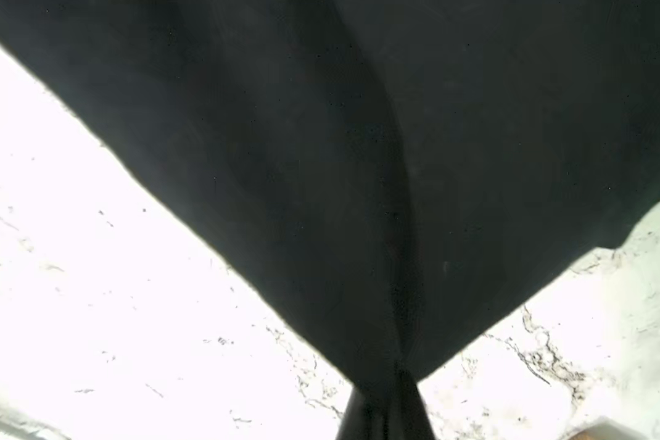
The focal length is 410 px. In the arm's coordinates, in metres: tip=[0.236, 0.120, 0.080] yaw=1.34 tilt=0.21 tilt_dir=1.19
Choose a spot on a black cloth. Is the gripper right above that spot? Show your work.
Black cloth: pixel (410, 36)
Spot straight below the gripper: (352, 207)
Error right in the picture ≈ 0.017 m
Error up in the picture ≈ 0.065 m
Picture right, in the arm's axes = (cos(yaw), sin(yaw)) = (cos(1.34), sin(1.34)) = (0.229, 0.973)
Picture up, in the arm's axes = (-sin(yaw), cos(yaw)) = (-0.973, 0.229)
Move = error right × picture right + error up × picture up = 0.017 × (0.229, 0.973) + 0.065 × (-0.973, 0.229) = (-0.059, 0.031) m
Goal = tip + move = (0.236, 0.120) + (-0.059, 0.031) = (0.177, 0.151) m
Length of the move = √((-0.059)² + 0.031²) = 0.067 m
Lined up (within 0.02 m)? 0.067 ≥ 0.02, so no
